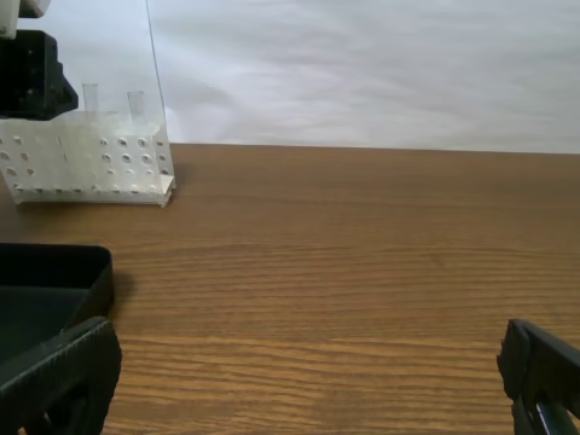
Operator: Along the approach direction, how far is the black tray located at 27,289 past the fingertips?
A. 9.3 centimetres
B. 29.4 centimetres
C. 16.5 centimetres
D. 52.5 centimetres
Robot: C. 16.5 centimetres
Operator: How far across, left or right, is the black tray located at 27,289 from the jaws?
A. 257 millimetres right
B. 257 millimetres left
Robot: B. 257 millimetres left
